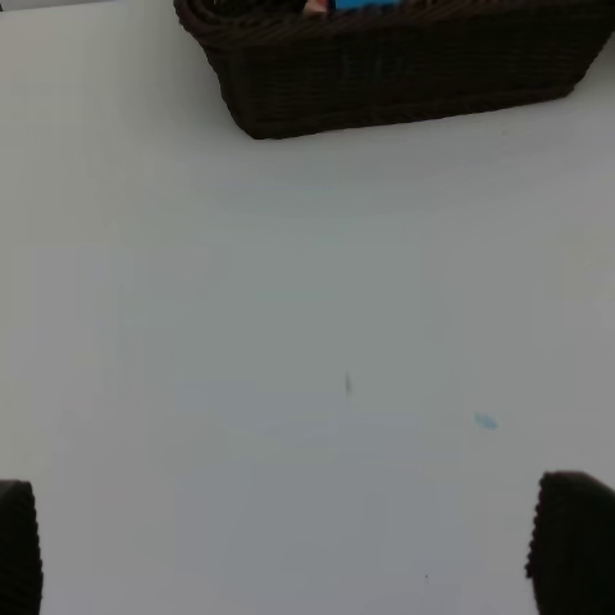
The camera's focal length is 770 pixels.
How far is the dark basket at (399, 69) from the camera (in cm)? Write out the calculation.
Physical size: about 22.9 cm
Edges: (213, 69), (587, 69)
Apparent size = 587 - 213 = 374 px
Distance from the camera = focal length * physical size / apparent size = 770 * 22.9 / 374 = 47.1 cm
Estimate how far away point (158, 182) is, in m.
0.484
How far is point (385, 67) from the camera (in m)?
0.452
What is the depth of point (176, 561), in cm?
33.4
